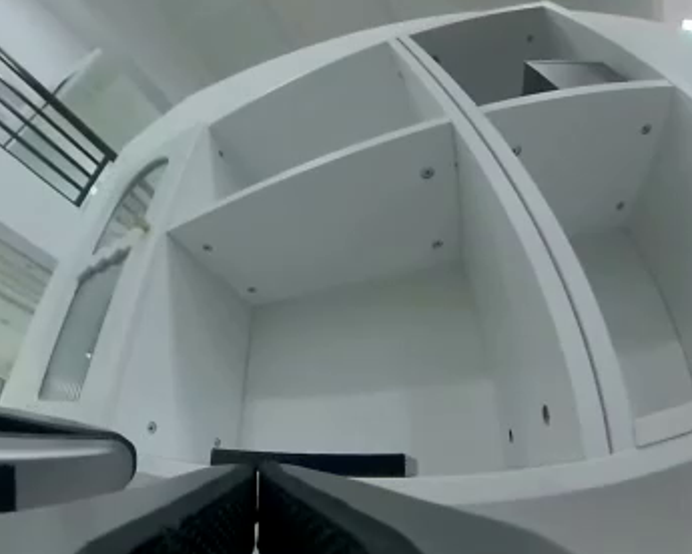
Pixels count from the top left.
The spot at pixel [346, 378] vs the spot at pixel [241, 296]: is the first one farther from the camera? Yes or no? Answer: no
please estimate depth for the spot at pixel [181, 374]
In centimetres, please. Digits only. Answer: 35.3
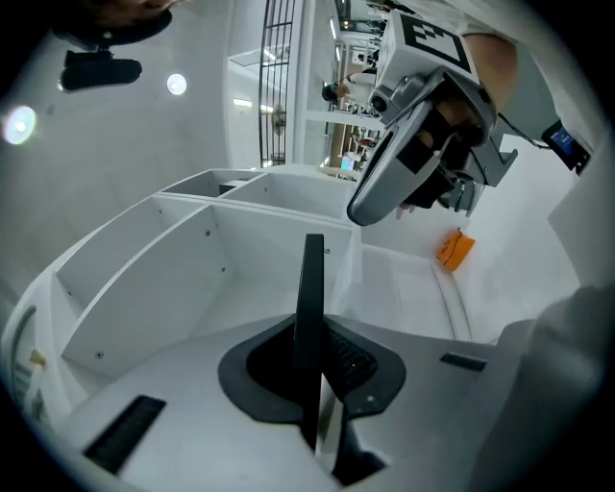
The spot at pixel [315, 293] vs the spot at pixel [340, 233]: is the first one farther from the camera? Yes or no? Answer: no
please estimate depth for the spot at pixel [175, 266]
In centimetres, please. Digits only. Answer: 22.5
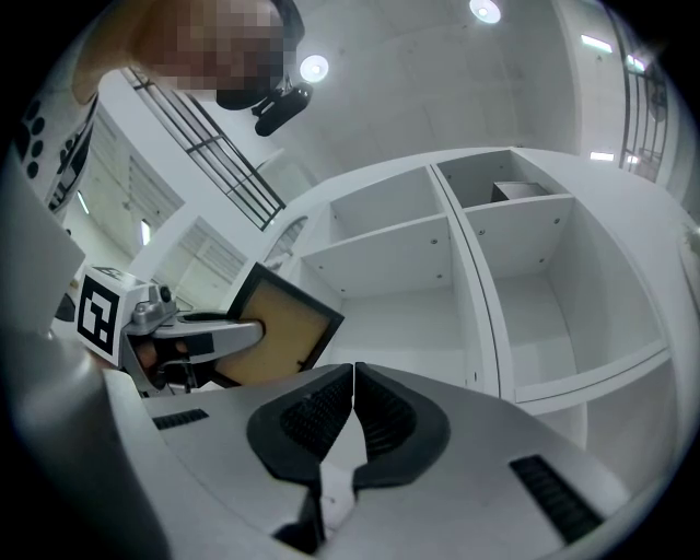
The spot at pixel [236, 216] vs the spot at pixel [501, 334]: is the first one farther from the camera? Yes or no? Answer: yes
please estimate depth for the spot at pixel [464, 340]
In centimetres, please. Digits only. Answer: 30.5
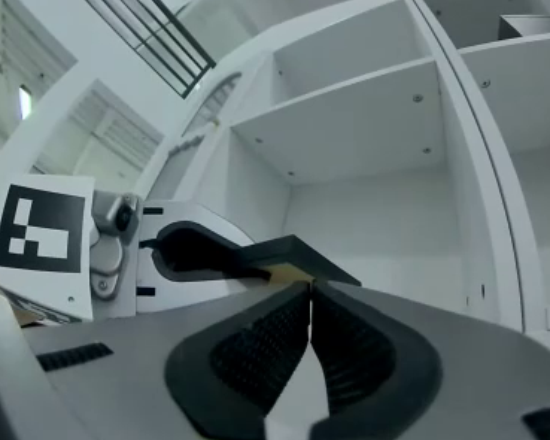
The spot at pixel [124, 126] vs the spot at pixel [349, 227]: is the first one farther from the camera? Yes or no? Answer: yes
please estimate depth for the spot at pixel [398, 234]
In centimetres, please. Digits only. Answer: 39.1
